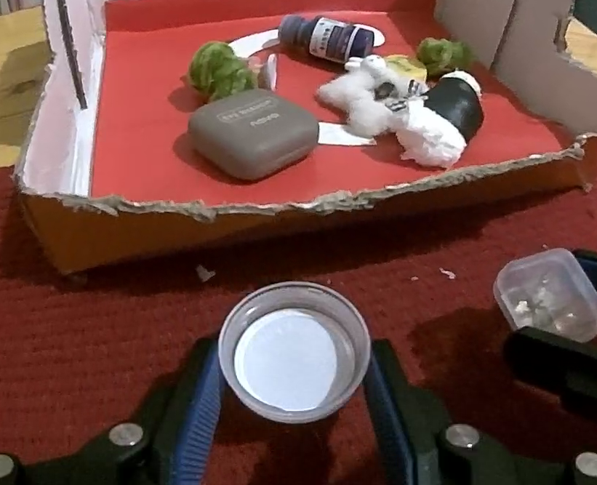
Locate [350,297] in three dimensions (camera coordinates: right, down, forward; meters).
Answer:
(0.019, 0.020, 0.162)

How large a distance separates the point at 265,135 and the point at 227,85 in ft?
0.157

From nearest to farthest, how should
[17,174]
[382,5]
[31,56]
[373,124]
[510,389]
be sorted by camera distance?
[17,174] < [510,389] < [373,124] < [31,56] < [382,5]

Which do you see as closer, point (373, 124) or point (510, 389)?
point (510, 389)

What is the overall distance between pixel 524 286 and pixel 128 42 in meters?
0.274

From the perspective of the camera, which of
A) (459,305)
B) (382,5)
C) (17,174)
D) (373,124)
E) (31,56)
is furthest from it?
(382,5)

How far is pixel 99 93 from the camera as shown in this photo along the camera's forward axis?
22.7 cm

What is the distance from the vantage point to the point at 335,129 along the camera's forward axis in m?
0.217

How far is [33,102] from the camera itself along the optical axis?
23.0 cm

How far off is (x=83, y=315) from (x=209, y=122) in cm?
9.3

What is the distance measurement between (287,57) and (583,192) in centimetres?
19.6

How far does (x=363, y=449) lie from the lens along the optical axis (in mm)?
128

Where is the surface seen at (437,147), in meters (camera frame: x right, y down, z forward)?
(0.063, -0.043, 0.192)

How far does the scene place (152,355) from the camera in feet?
0.461

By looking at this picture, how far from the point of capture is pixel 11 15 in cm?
32.0

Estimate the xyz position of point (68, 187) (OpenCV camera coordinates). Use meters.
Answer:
(-0.094, -0.022, 0.164)

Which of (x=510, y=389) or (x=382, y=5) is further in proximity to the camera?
(x=382, y=5)

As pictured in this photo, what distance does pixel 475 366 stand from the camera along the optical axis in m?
0.147

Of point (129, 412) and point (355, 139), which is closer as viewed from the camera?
point (129, 412)

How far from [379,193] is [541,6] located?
206mm

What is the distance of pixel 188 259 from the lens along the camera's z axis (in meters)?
0.165

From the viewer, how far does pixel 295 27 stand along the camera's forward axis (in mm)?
254

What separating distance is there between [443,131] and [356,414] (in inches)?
5.05
